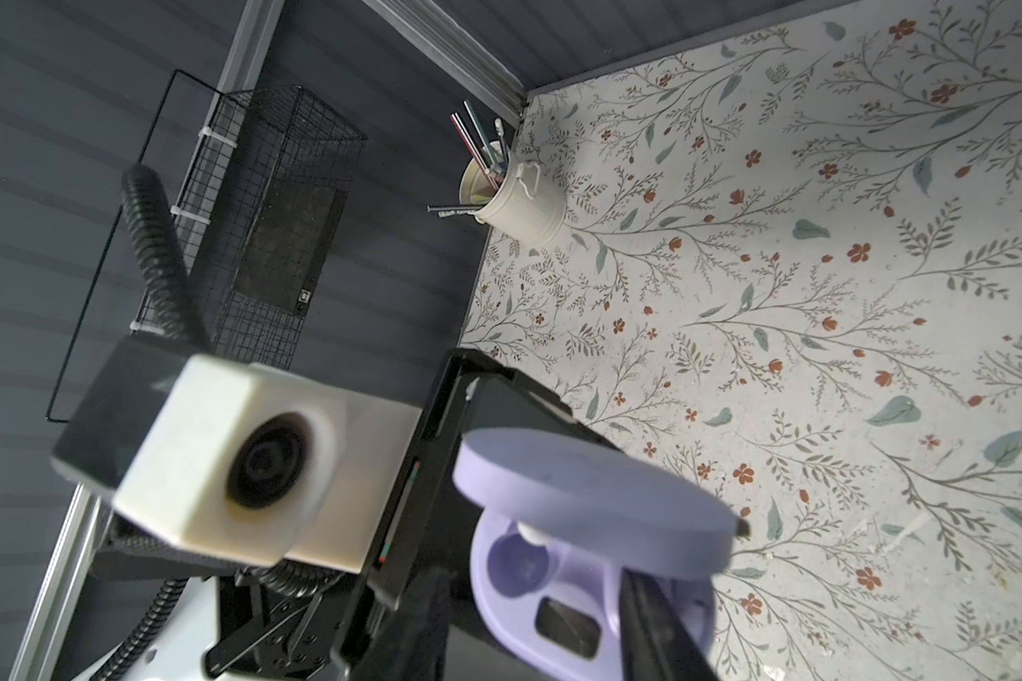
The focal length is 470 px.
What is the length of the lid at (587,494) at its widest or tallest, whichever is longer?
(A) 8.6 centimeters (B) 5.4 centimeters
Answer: B
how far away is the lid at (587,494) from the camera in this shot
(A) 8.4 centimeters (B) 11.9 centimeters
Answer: A
